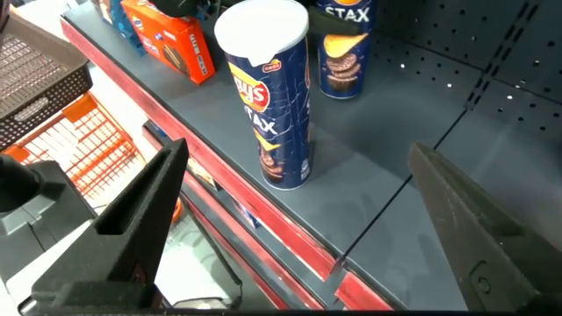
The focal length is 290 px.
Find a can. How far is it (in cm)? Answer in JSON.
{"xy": [344, 51], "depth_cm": 36.5}
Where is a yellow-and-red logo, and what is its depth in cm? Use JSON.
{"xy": [252, 89], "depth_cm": 23.1}
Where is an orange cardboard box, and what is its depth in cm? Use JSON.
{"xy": [170, 35], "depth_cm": 44.3}
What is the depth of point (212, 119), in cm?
44.7
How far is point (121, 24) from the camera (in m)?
0.556
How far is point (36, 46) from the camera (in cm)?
83.5
